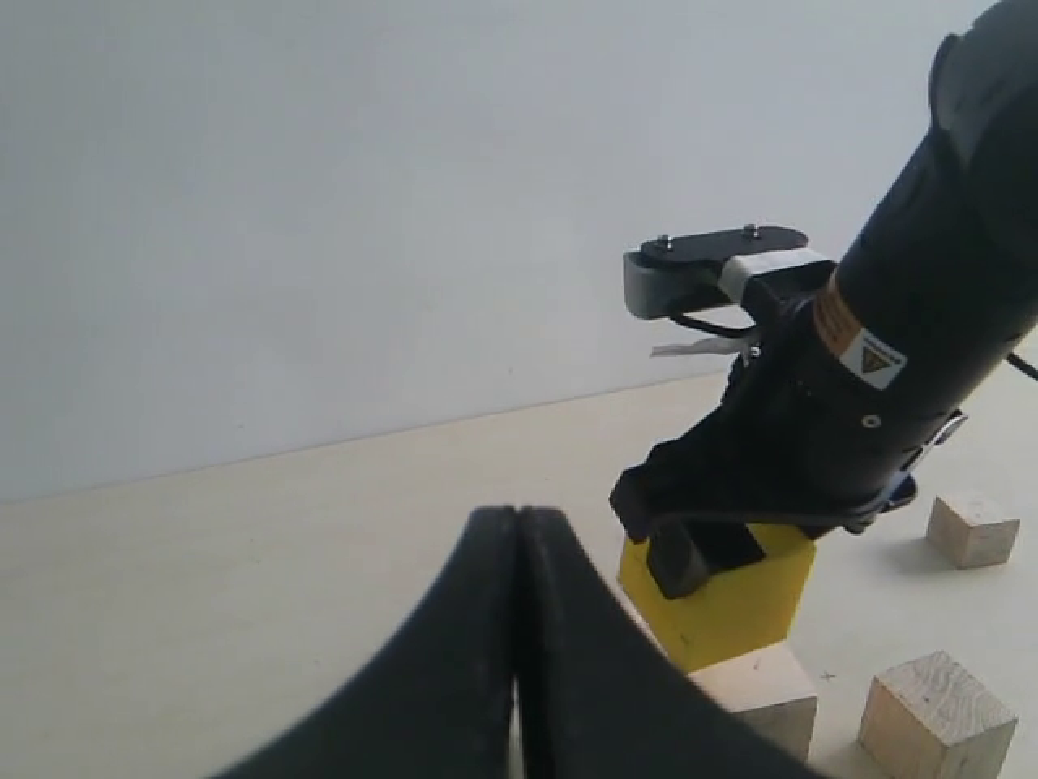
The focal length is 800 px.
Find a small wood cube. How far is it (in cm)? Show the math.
Pixel: (973, 529)
Opposite edges: (962, 568), (981, 494)
Apparent size = √((981 − 962)² + (568 − 494)²) = 76 px
Physical size ≈ 5.5 cm
Depth = focal length × physical size / apparent size = 800 × 5.5 / 76 = 57.9 cm
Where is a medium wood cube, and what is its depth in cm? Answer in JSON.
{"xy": [939, 714], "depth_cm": 40.7}
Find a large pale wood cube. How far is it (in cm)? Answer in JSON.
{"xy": [763, 690], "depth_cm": 39.8}
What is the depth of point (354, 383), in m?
0.734
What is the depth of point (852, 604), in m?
0.544
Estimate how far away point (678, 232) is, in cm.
78.1
